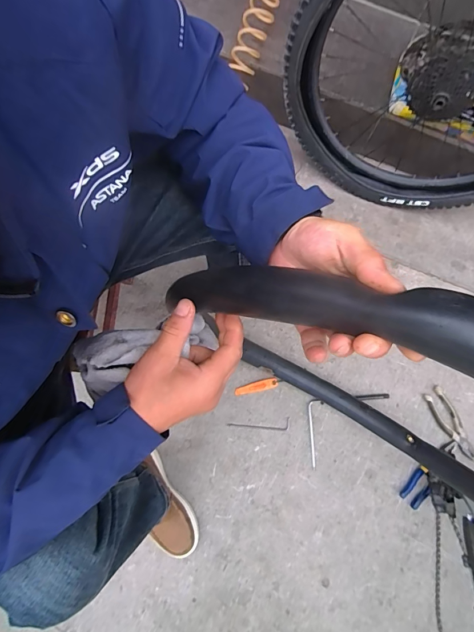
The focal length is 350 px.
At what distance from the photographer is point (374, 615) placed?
0.83 m

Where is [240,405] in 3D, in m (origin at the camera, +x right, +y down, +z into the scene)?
(0.009, 0.226, 0.891)

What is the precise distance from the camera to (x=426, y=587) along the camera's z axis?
2.793ft

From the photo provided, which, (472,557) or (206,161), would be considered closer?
(206,161)

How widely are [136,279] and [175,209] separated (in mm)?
505

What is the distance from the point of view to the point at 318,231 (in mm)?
291

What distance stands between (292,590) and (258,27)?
4.448ft

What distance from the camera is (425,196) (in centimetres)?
94.6

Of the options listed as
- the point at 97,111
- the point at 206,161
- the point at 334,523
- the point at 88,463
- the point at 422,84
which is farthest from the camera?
the point at 334,523

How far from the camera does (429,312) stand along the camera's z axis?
0.746ft

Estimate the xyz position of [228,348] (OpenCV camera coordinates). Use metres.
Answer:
(-0.009, 0.033, 0.357)

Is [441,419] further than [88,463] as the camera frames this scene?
Yes

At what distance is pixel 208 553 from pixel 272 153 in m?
0.87

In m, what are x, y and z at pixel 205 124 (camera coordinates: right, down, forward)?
(-0.032, -0.190, 0.352)

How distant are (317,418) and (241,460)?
0.22 metres

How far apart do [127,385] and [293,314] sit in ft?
0.56

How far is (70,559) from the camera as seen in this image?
360 mm

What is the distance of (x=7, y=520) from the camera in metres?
0.30

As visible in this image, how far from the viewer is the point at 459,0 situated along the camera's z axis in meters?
0.83

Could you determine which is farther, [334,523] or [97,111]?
[334,523]

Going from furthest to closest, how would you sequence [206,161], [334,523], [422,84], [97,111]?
1. [334,523]
2. [422,84]
3. [206,161]
4. [97,111]

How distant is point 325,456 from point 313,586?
0.973ft

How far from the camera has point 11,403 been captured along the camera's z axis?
0.992 feet
